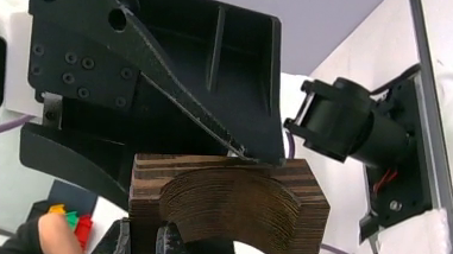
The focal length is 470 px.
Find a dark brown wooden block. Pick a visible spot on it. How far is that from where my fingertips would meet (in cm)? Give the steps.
Where the fingertips would meet: pixel (146, 229), depth ≈ 14.9 cm
Dark brown wooden block: pixel (265, 207), depth ≈ 15.4 cm
Ahead = object depth - fingertip depth = 15.4 - 14.9 = 0.5 cm
Right of the fingertips ≈ 3.9 cm
Down from the fingertips ≈ -0.7 cm
Distance = sqrt(ahead^2 + right^2 + down^2) = sqrt(0.5^2 + 3.9^2 + (-0.7)^2) = 4.0 cm
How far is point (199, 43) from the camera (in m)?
0.19
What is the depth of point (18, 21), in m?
0.22
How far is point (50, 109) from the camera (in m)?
0.23
